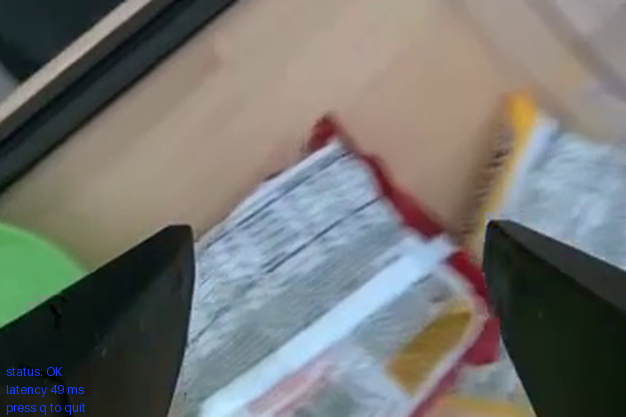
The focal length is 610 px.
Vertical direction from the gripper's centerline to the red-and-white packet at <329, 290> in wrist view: down
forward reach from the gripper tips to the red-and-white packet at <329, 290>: 3.4 inches
